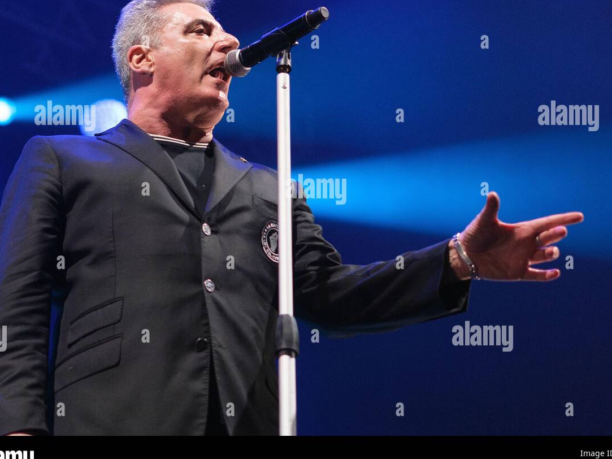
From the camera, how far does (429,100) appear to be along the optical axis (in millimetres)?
2792

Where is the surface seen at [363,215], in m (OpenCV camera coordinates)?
(0.20, -0.05, 2.77)

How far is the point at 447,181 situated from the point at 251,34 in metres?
0.86

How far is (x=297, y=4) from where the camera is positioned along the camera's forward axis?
2.83m

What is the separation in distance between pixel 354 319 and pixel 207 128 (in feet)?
2.31

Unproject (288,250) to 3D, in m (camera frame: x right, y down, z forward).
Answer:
(-0.04, 0.04, 1.62)

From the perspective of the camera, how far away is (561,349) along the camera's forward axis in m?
2.69

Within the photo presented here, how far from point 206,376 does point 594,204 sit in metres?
1.56

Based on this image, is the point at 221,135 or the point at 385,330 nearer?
the point at 385,330

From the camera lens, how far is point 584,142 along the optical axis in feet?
9.05

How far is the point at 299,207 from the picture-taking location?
2367 millimetres

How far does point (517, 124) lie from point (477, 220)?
42.1 inches

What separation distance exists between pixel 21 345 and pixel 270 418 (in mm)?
619

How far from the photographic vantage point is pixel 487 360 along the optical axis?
2.71m

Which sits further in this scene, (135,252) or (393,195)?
(393,195)

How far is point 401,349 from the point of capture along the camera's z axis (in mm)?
2716

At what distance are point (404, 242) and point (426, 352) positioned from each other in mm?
382

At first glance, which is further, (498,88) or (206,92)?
(498,88)

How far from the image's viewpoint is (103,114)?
2.72 meters

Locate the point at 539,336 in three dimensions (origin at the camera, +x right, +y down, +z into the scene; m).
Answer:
(0.79, 0.36, 2.70)

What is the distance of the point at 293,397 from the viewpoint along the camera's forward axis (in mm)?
1552
